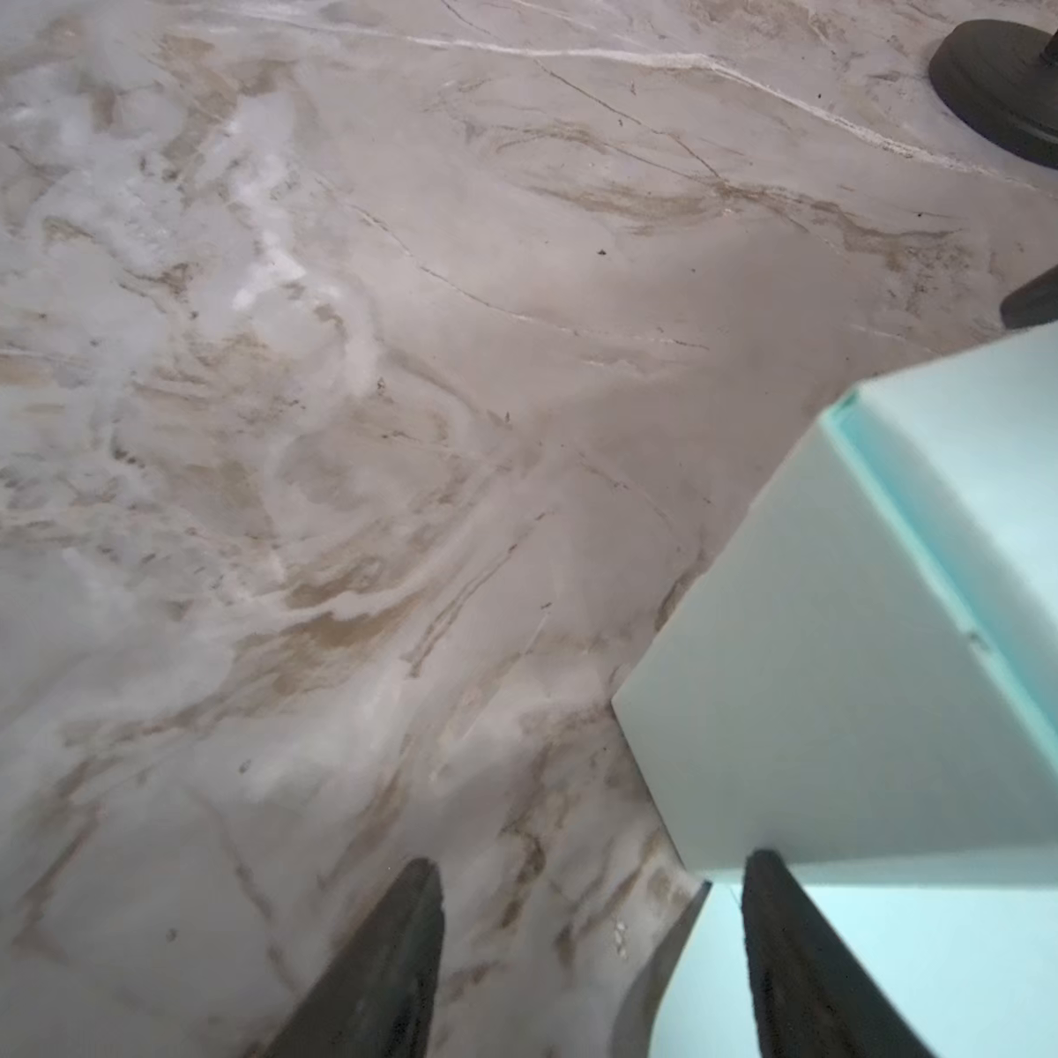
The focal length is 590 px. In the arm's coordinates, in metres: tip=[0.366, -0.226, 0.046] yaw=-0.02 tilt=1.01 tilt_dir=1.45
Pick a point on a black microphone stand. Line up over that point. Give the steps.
Black microphone stand: at (1039, 100)
Going straight down, the gripper lands at: (559, 910)
Offset right in the picture ≈ 0.239 m
Offset up in the picture ≈ 0.344 m
Picture right, in the arm's axes = (cos(yaw), sin(yaw)) = (cos(-0.02), sin(-0.02)) = (1.000, -0.020)
Picture up, in the arm's axes = (-sin(yaw), cos(yaw)) = (0.020, 1.000)
Move = offset right × picture right + offset up × picture up = 0.239 × (1.000, -0.020) + 0.344 × (0.020, 1.000) = (0.246, 0.339) m
New position = tip + move = (0.366, -0.226) + (0.246, 0.339) = (0.612, 0.113) m
Distance to move = √(0.246² + 0.339²) = 0.419 m
Lined up to begin with (within 0.02 m)? 0.419 ≥ 0.02, so no
